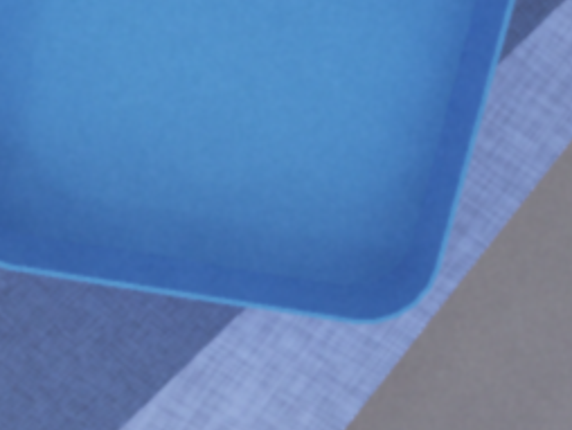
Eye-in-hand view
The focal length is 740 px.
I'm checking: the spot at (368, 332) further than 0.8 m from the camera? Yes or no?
no

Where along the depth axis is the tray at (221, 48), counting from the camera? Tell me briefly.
Depth: 0.407 m.

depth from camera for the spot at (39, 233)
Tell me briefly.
Approximately 0.431 m.

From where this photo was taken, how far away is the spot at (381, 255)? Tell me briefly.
Its depth is about 0.460 m.

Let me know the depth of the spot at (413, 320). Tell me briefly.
0.481 m.

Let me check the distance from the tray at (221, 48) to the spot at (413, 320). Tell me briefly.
About 0.211 m.

